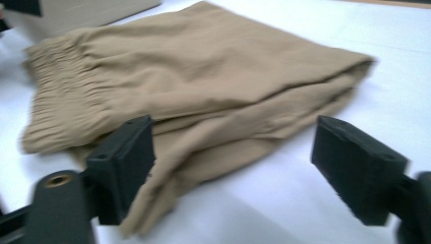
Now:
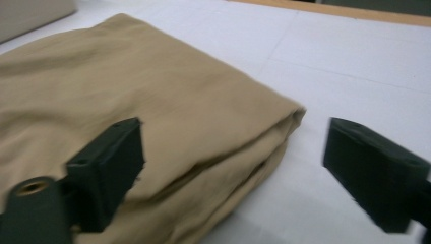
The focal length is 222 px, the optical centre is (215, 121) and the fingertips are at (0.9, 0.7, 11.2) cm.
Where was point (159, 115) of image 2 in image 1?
[242, 65]
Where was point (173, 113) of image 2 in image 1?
[254, 64]
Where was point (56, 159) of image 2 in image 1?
[169, 86]
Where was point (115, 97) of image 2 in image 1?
[208, 52]
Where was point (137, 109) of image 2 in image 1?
[227, 61]
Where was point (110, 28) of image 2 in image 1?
[195, 11]
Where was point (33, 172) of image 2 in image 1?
[154, 93]
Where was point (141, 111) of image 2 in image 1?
[230, 63]
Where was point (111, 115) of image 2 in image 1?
[208, 62]
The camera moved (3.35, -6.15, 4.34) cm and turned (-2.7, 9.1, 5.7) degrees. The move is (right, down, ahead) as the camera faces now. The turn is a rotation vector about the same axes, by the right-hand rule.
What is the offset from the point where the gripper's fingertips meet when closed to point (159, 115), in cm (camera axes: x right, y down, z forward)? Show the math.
Match in image 1: (242, 65)
Lens distortion: small
With the camera's turn undone = (242, 65) rotated by (2.7, -9.1, -5.7) degrees = (201, 53)
Parallax in y = 53 - 115 = -62 px
Pixels from centre = 53 - 121 = -68 px
Depth = (focal length · move down - pixels from centre · move ahead) / parallax = (222 · (-6.15) - (-68) · 4.34) / (-62) = (-1365.3 - (-295.12)) / (-62) = -1070.18 / (-62) = 17.3 cm
Right of the camera = (x - centre x) · depth / focal length = (159 - 215) · 17.3 / 222 = -4.4 cm
Down from the camera = (y - centre y) · depth / focal length = (115 - 121) · 17.3 / 222 = -0.5 cm
Offset = (right, down, depth) - fingertips = (-4.4, -0.5, 17.3) - (0.9, 0.7, 11.2) = (-5.3, -1.2, 6.1) cm
Between the fingers? no
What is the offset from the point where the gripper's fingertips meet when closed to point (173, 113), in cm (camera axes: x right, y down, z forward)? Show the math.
Match in image 1: (254, 64)
Lens distortion: small
With the camera's turn undone = (254, 64) rotated by (2.7, -9.1, -5.7) degrees = (212, 52)
Parallax in y = 52 - 113 = -61 px
Pixels from centre = 52 - 121 = -69 px
Depth = (focal length · move down - pixels from centre · move ahead) / parallax = (222 · (-6.15) - (-69) · 4.34) / (-61) = (-1365.3 - (-299.46)) / (-61) = -1065.84 / (-61) = 17.5 cm
Right of the camera = (x - centre x) · depth / focal length = (173 - 215) · 17.5 / 222 = -3.3 cm
Down from the camera = (y - centre y) · depth / focal length = (113 - 121) · 17.5 / 222 = -0.6 cm
Offset = (right, down, depth) - fingertips = (-3.3, -0.6, 17.5) - (0.9, 0.7, 11.2) = (-4.2, -1.3, 6.3) cm
Between the fingers? no
